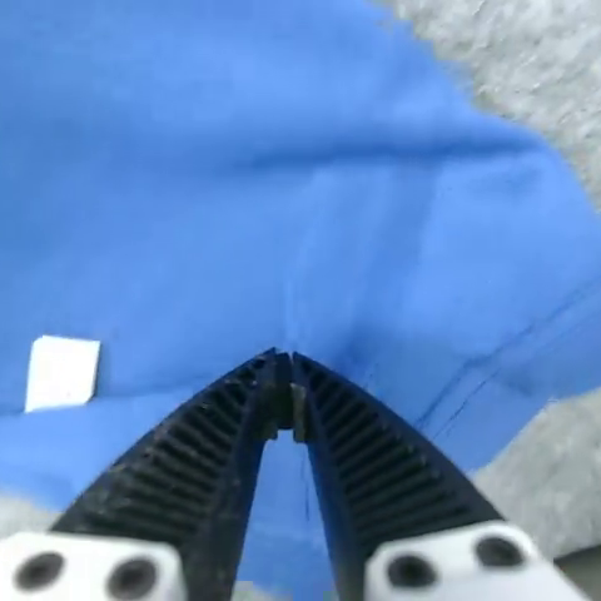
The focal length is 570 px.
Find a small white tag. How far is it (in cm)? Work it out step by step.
Pixel: (64, 371)
Opposite edges: (28, 373), (96, 380)
Span in the image = sqrt((96 - 28)^2 + (380 - 373)^2) = 68 px
Real span: about 2.0 cm
Distance = focal length * real span / span in the image = 570 * 2.0 / 68 = 16.8 cm
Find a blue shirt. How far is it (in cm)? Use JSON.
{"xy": [247, 188], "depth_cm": 13.5}
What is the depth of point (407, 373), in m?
0.156
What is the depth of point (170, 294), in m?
0.146
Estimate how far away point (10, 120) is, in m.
0.129
